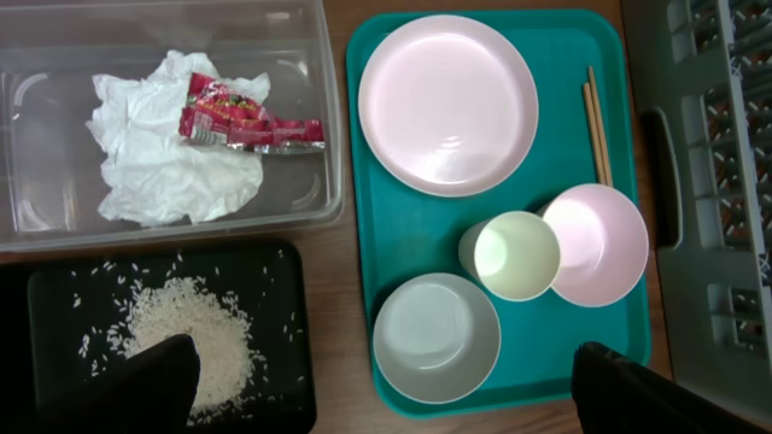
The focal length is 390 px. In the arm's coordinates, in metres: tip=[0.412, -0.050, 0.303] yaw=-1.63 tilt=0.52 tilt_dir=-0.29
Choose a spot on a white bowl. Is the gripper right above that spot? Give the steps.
White bowl: at (438, 329)
Where the gripper would land: (345, 265)
Offset right in the image ~ 0.095 m
Offset up in the image ~ -0.065 m
Image right, in the arm's axes = (cos(yaw), sin(yaw)) = (cos(-1.63), sin(-1.63)) = (-0.059, -0.998)
Image up, in the arm's axes = (-sin(yaw), cos(yaw)) = (0.998, -0.059)
Move = offset right * image right + offset up * image up = 0.095 * (-0.059, -0.998) + (-0.065) * (0.998, -0.059) = (-0.070, -0.091) m
New position = tip + move = (0.412, -0.050) + (-0.070, -0.091) = (0.342, -0.141) m
Length of the move = sqrt((-0.070)**2 + (-0.091)**2) = 0.115 m
Lined up (within 0.02 m)? 0.115 >= 0.02, so no
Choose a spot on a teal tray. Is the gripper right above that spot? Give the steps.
Teal tray: at (414, 223)
Where the gripper would land: (345, 265)
Offset right in the image ~ 0.070 m
Offset up in the image ~ 0.044 m
Image right, in the arm's axes = (cos(yaw), sin(yaw)) = (cos(-1.63), sin(-1.63)) = (-0.059, -0.998)
Image up, in the arm's axes = (-sin(yaw), cos(yaw)) = (0.998, -0.059)
Move = offset right * image right + offset up * image up = 0.070 * (-0.059, -0.998) + 0.044 * (0.998, -0.059) = (0.040, -0.072) m
New position = tip + move = (0.412, -0.050) + (0.040, -0.072) = (0.452, -0.122) m
Length of the move = sqrt(0.040**2 + (-0.072)**2) = 0.082 m
Lined up (within 0.02 m)? 0.082 >= 0.02, so no
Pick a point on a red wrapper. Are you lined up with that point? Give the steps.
Red wrapper: at (223, 121)
Where the gripper would land: (345, 265)
Offset right in the image ~ -0.116 m
Offset up in the image ~ 0.134 m
Image right, in the arm's axes = (cos(yaw), sin(yaw)) = (cos(-1.63), sin(-1.63)) = (-0.059, -0.998)
Image up, in the arm's axes = (-sin(yaw), cos(yaw)) = (0.998, -0.059)
Move = offset right * image right + offset up * image up = -0.116 * (-0.059, -0.998) + 0.134 * (0.998, -0.059) = (0.141, 0.108) m
New position = tip + move = (0.412, -0.050) + (0.141, 0.108) = (0.553, 0.058) m
Length of the move = sqrt(0.141**2 + 0.108**2) = 0.178 m
Lined up (within 0.02 m)? 0.178 >= 0.02, so no
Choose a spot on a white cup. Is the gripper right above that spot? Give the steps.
White cup: at (508, 246)
Where the gripper would land: (345, 265)
Offset right in the image ~ 0.165 m
Offset up in the image ~ 0.021 m
Image right, in the arm's axes = (cos(yaw), sin(yaw)) = (cos(-1.63), sin(-1.63)) = (-0.059, -0.998)
Image up, in the arm's axes = (-sin(yaw), cos(yaw)) = (0.998, -0.059)
Move = offset right * image right + offset up * image up = 0.165 * (-0.059, -0.998) + 0.021 * (0.998, -0.059) = (0.011, -0.166) m
New position = tip + move = (0.412, -0.050) + (0.011, -0.166) = (0.423, -0.216) m
Length of the move = sqrt(0.011**2 + (-0.166)**2) = 0.166 m
Lined up (within 0.02 m)? 0.166 >= 0.02, so no
